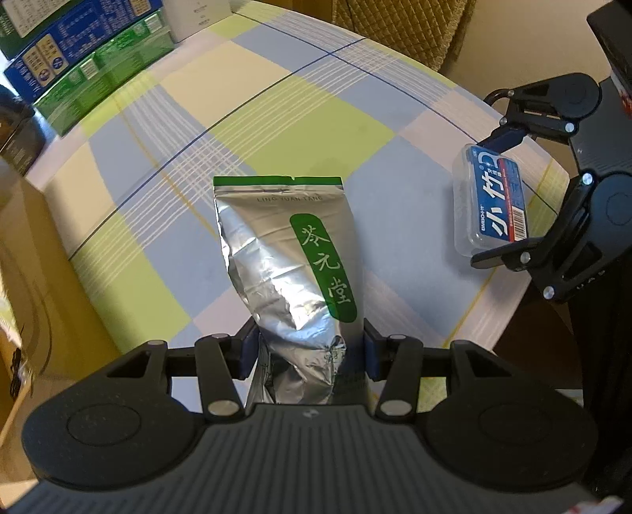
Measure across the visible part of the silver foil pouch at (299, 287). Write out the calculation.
True span ≈ 5.4 cm
Edge pixels: (240, 297), (361, 278)
Apparent span = √((361 - 240)² + (297 - 278)²) = 122 px
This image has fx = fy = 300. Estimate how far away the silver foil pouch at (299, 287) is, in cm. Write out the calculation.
Depth = focal length · true span / apparent span = 300 · 5.4 / 122 = 13.3 cm
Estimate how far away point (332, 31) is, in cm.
38.1
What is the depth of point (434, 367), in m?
0.089
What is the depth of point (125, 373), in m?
0.071
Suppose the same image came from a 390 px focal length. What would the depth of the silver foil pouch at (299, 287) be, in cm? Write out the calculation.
Depth = focal length · true span / apparent span = 390 · 5.4 / 122 = 17.3 cm
